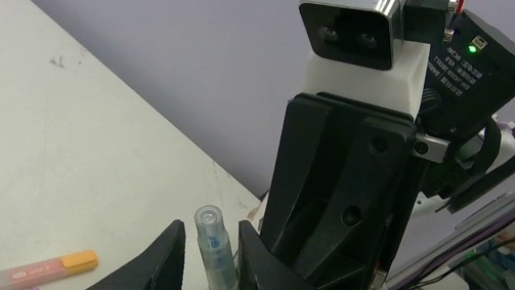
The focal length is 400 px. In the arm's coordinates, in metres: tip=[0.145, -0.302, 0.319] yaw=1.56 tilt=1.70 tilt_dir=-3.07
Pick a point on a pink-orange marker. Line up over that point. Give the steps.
Pink-orange marker: at (48, 264)
Spot straight below the gripper: below the picture
Gap right in the picture ≈ -0.028 m
Gap up in the picture ≈ 0.182 m
Picture right, in the arm's axes = (cos(yaw), sin(yaw)) = (cos(1.56), sin(1.56)) = (0.011, 1.000)
Picture up, in the arm's axes = (-sin(yaw), cos(yaw)) = (-1.000, 0.011)
Move = gap right × picture right + gap up × picture up = -0.028 × (0.011, 1.000) + 0.182 × (-1.000, 0.011) = (-0.182, -0.026) m
Goal = tip + move = (0.145, -0.302) + (-0.182, -0.026) = (-0.037, -0.328) m
Distance to move = √((-0.182)² + (-0.026)²) = 0.184 m
Lined up already (within 0.02 m)? 0.184 ≥ 0.02, so no
